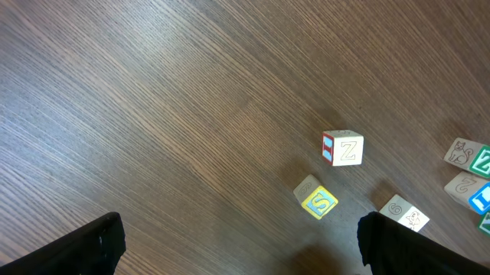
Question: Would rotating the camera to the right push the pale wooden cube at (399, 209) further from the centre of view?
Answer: no

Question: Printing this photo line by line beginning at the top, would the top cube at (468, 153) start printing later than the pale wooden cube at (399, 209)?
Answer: no

